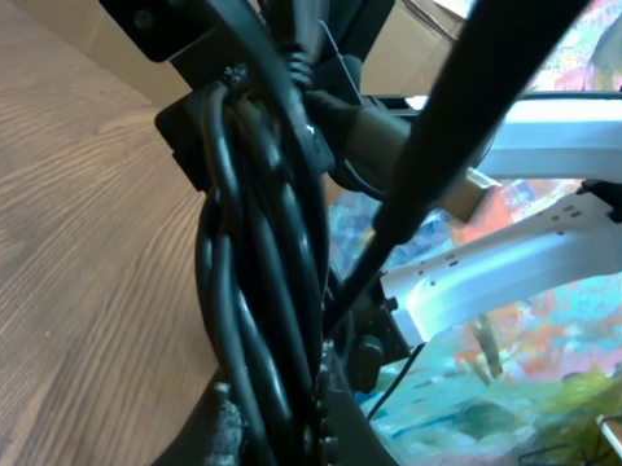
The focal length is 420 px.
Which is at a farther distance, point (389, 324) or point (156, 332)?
point (156, 332)

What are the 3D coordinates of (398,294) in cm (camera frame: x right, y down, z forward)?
(7.8, 5.5, 38.4)

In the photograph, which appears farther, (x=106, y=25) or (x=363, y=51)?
(x=106, y=25)

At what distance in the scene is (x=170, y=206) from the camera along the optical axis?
1.991 feet

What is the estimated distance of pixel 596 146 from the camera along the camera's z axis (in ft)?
1.039

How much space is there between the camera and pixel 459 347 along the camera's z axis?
1.181 meters

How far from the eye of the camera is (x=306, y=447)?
0.080m

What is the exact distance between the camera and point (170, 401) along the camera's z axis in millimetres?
370

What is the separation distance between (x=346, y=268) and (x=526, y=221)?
682mm

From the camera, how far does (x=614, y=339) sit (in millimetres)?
1114

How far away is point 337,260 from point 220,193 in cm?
96.7

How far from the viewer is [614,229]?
354 mm

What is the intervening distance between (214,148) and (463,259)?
344 mm

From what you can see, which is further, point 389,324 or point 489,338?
point 489,338

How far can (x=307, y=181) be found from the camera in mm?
83

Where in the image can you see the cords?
(261,298)

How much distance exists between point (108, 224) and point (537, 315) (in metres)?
1.063

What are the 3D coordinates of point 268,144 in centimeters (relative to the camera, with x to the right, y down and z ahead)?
(-0.8, -1.7, 8.2)
